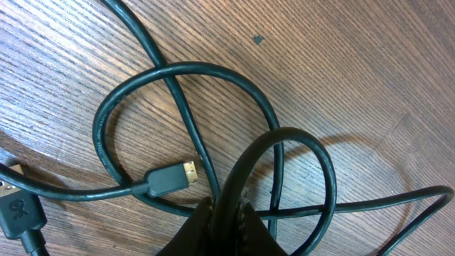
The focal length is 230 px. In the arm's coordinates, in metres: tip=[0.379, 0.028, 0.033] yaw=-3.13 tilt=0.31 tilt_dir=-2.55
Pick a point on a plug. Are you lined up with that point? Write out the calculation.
Plug: pixel (168, 178)
Spot straight below the gripper: (207, 167)
Offset right in the picture ~ -0.023 m
Offset up in the picture ~ -0.003 m
Picture right, in the arm's axes = (cos(yaw), sin(yaw)) = (cos(-3.13), sin(-3.13)) = (-1.000, -0.012)
Picture up, in the arm's axes = (-sin(yaw), cos(yaw)) = (0.012, -1.000)
Move = offset right * picture right + offset up * picture up = -0.023 * (-1.000, -0.012) + (-0.003) * (0.012, -1.000) = (0.023, 0.003) m
Goal = tip + move = (0.379, 0.028) + (0.023, 0.003) = (0.402, 0.031) m
Distance to move = sqrt(0.023**2 + 0.003**2) = 0.023 m
Lined up (within 0.02 m)? 0.023 >= 0.02, so no
